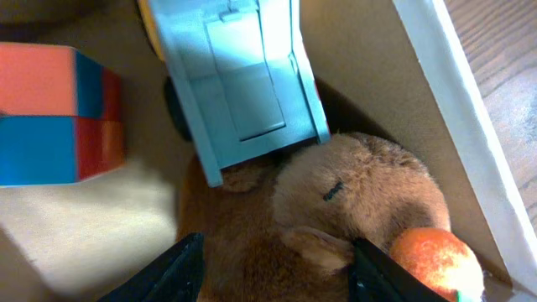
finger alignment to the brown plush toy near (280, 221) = 0 centimeters right, 1 centimeter up
